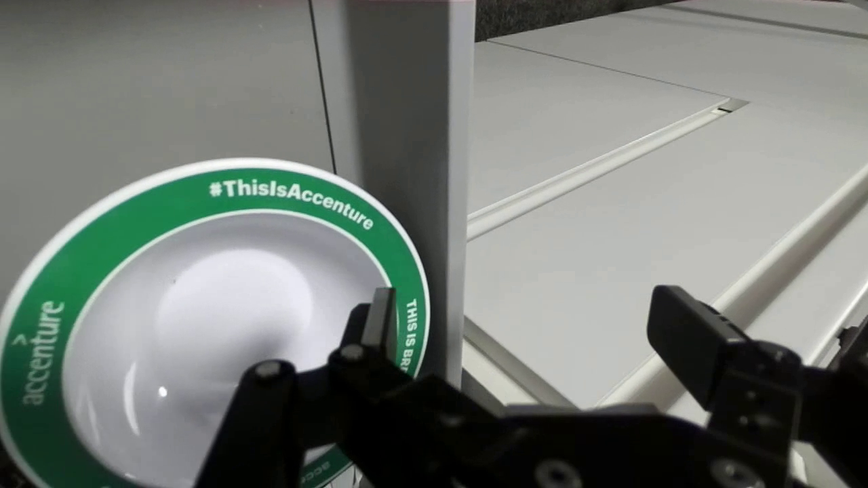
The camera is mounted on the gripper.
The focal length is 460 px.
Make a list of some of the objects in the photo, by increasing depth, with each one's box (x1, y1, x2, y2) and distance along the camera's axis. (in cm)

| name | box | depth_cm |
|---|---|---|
| green and white frisbee | [0, 159, 429, 488] | 19.1 |
| white cabinet | [466, 104, 868, 407] | 34.4 |
| white cabinet | [469, 42, 726, 213] | 62.4 |
| white cabinet | [495, 0, 868, 122] | 85.8 |

